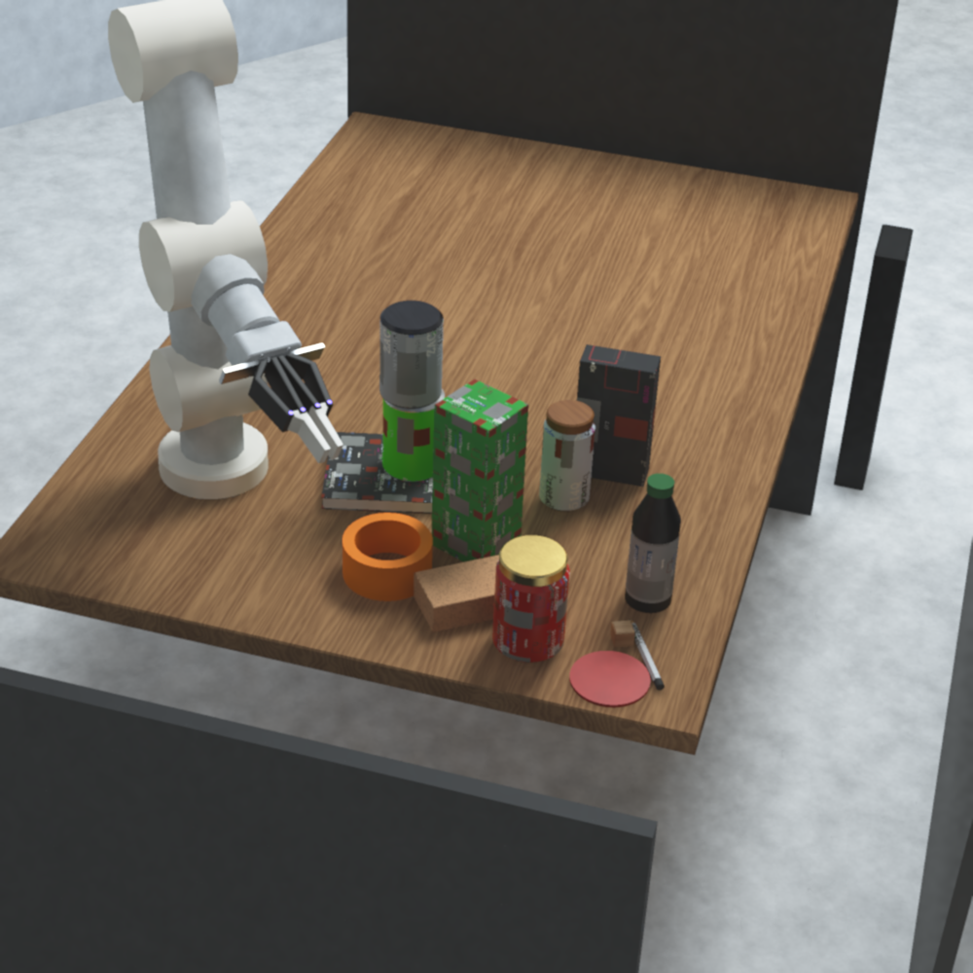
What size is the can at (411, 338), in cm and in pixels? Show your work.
True size: about 12.5 cm
Opposite edges: (411, 301), (411, 408)
Size in the image = 408 - 301 = 107 px
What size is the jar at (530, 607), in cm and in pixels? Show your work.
True size: about 13.9 cm
Opposite edges: (528, 662), (534, 535)
Size in the image = sqrt((534 - 528)^2 + (662 - 535)^2) = 127 px
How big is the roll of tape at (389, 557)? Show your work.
True size: about 10.0 cm
Opposite edges: (342, 557), (431, 557)
Size in the image = 431 - 342 = 89 px
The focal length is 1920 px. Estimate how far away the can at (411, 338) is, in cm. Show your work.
Depth = focal length * true size / size in the image = 1920 * 12.5 / 107 = 224.3 cm
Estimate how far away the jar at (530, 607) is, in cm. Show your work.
Depth = focal length * true size / size in the image = 1920 * 13.9 / 127 = 210.1 cm
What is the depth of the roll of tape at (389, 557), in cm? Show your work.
Depth = focal length * true size / size in the image = 1920 * 10.0 / 89 = 215.7 cm
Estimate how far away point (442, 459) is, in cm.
218.1
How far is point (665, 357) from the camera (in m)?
2.619
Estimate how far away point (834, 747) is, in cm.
292.9
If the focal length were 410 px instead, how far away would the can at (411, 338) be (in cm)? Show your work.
Depth = focal length * true size / size in the image = 410 * 12.5 / 107 = 47.9 cm
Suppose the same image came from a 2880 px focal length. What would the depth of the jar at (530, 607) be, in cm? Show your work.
Depth = focal length * true size / size in the image = 2880 * 13.9 / 127 = 315.2 cm
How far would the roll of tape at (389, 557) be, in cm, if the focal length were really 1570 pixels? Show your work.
Depth = focal length * true size / size in the image = 1570 * 10.0 / 89 = 176.4 cm
